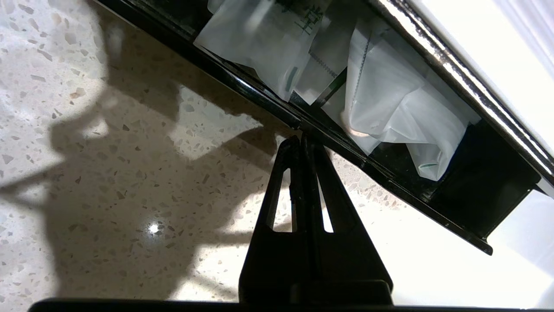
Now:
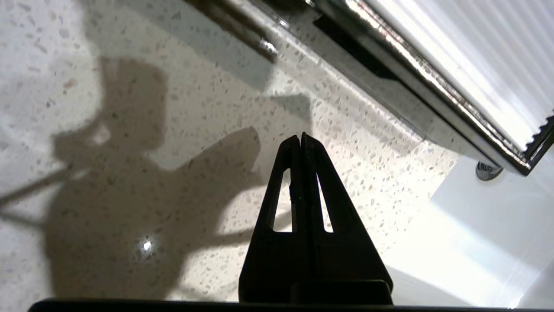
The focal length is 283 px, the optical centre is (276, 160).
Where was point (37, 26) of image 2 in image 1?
[41, 30]
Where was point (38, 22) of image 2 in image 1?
[42, 26]
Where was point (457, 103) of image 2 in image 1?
[513, 132]
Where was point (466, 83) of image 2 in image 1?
[525, 109]
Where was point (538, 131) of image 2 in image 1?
out of view
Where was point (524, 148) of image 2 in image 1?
out of view
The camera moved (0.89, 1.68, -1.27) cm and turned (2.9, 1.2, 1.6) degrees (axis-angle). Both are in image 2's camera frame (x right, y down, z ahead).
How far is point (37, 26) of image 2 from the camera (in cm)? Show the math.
Same point in image 1: (41, 30)
Lens distortion: small
Corrected for the turn = (41, 30) rotated by (-2.9, -1.2, -1.6) degrees = (33, 51)
Disparity in y = 51 - 26 = 25 px
Pixels from centre = 51 - 160 = -109 px
Depth = (focal length · move down - pixels from centre · move ahead) / disparity = (283 · 1.68 - (-109) · (-1.27)) / 25 = (475.44 - 138.43) / 25 = 337.01 / 25 = 13.5 cm
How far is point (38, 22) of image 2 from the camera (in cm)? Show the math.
Same point in image 1: (42, 26)
Lens distortion: small
Corrected for the turn = (42, 26) rotated by (-2.9, -1.2, -1.6) degrees = (34, 48)
Disparity in y = 48 - 22 = 26 px
Pixels from centre = 48 - 160 = -112 px
Depth = (focal length · move down - pixels from centre · move ahead) / disparity = (283 · 1.68 - (-112) · (-1.27)) / 26 = (475.44 - 142.24) / 26 = 333.2 / 26 = 12.8 cm
